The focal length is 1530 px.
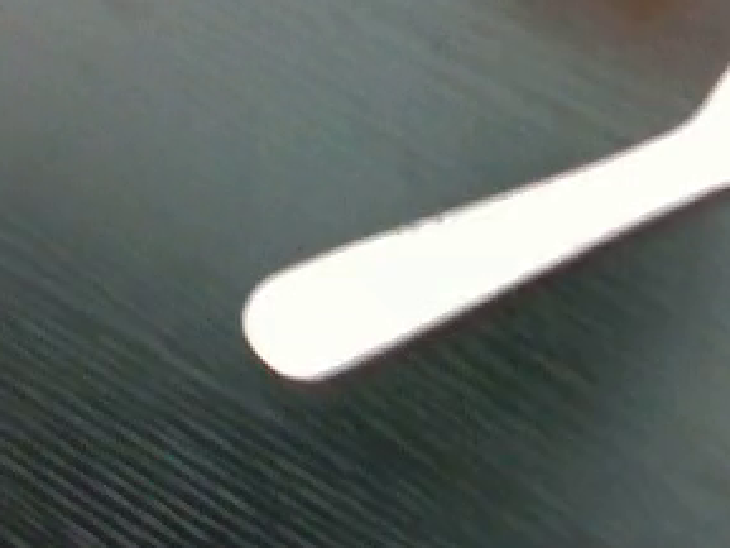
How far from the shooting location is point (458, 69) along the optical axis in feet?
1.17

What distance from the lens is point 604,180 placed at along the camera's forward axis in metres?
0.33

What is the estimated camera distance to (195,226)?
0.34m

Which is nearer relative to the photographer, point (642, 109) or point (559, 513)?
point (559, 513)

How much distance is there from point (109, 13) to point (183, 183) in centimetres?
5.6

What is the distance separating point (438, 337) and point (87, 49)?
0.12m

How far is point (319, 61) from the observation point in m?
0.36

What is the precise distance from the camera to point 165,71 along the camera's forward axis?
0.37m

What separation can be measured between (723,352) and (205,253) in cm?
11.4

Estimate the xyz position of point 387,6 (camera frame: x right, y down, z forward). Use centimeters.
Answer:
(0.5, -6.3, 37.0)

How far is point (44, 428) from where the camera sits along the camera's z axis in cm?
32.3

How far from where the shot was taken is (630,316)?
31.5cm

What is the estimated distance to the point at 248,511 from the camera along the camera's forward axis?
0.30 m

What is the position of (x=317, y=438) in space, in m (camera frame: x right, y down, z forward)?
(-0.010, 0.034, 0.311)

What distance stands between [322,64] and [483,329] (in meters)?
0.08

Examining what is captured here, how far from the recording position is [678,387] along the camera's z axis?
0.30 metres

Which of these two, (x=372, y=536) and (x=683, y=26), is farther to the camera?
(x=683, y=26)

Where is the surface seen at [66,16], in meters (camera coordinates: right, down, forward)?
(-0.073, -0.063, 0.383)

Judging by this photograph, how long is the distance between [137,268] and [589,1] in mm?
121

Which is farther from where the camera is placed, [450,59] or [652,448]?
[450,59]

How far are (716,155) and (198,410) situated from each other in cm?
12.4
